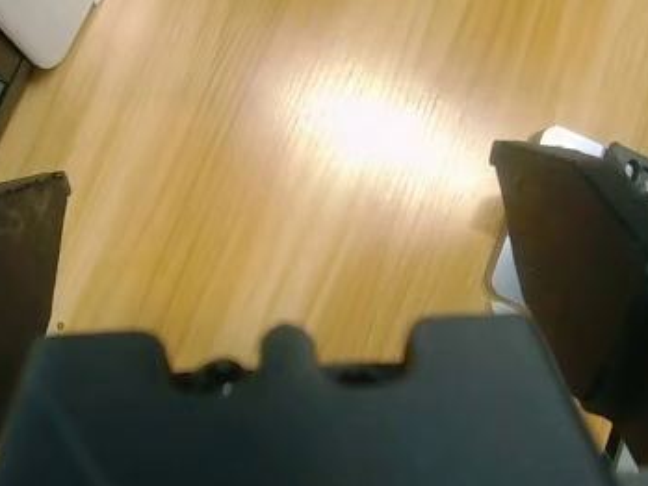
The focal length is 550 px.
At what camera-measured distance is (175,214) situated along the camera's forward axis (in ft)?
0.979

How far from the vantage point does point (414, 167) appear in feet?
1.086

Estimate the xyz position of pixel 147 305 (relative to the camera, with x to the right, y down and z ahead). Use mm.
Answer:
(-96, 34, 295)

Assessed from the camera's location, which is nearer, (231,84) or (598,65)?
(231,84)

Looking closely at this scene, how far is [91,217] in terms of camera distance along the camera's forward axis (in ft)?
0.945

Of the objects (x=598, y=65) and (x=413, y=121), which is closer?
(x=413, y=121)

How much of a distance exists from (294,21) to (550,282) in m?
0.258

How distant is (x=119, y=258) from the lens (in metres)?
0.292

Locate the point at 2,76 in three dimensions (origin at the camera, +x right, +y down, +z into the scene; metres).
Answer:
(-0.154, -0.080, 0.248)

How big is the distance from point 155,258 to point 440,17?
22.2 cm

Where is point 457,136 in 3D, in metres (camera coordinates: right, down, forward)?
(0.080, -0.064, 0.337)

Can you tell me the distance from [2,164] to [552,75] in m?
0.327

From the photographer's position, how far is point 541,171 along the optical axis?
106mm

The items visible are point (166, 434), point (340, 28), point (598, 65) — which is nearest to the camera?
point (166, 434)

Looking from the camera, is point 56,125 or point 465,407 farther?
point 56,125

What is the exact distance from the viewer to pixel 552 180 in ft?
0.336

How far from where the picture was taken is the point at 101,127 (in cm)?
28.9

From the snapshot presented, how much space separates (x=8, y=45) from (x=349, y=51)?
0.600ft

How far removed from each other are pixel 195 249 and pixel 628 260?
24.7 cm

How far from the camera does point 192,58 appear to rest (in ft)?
0.985

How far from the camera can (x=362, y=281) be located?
324 mm

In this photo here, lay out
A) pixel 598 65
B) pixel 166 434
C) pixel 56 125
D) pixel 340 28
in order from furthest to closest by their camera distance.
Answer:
pixel 598 65, pixel 340 28, pixel 56 125, pixel 166 434
